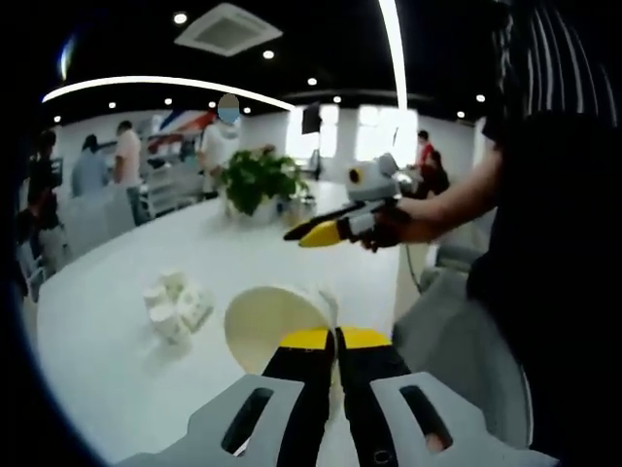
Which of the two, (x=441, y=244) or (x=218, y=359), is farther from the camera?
(x=441, y=244)

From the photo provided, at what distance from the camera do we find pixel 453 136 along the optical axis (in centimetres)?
386.5

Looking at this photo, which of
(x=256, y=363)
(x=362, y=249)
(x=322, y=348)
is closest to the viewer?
(x=322, y=348)

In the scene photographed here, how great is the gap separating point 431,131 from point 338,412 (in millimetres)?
5322

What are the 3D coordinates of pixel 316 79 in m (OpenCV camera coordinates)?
(-0.307, -3.471, 3.540)

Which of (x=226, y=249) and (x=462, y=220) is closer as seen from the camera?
(x=462, y=220)

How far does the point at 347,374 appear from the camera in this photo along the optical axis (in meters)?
0.069

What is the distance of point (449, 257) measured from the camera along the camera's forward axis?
1161 millimetres

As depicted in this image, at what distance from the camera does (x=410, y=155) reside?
4421 millimetres

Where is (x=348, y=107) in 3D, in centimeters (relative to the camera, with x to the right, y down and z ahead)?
(46.6, -336.4, 455.8)

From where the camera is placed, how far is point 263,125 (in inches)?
193.92

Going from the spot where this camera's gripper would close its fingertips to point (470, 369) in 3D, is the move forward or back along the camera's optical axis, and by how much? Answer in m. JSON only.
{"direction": "forward", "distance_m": 0.048}

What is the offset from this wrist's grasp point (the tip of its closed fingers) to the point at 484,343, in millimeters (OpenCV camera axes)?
(198, 83, 57)

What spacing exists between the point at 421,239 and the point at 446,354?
0.194 metres

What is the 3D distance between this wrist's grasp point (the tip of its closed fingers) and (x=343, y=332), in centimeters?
2.4

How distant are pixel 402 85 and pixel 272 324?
13.425 feet

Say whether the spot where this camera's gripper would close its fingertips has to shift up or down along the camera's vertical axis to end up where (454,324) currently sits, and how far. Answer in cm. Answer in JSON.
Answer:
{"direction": "down", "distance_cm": 7.8}

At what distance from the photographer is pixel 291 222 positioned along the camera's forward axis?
85.8 cm

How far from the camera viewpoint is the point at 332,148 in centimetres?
501.9

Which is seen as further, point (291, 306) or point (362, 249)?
point (362, 249)

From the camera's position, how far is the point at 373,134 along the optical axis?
4603 mm

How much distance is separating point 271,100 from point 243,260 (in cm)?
532.3

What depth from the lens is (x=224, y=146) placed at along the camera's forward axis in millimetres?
1342

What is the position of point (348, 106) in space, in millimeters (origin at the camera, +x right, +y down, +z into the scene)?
(466, -3387, 4545)

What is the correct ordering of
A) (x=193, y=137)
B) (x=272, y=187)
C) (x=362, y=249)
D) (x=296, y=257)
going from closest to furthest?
(x=296, y=257), (x=362, y=249), (x=272, y=187), (x=193, y=137)

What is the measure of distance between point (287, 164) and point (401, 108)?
4779 mm

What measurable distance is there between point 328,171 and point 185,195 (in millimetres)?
3916
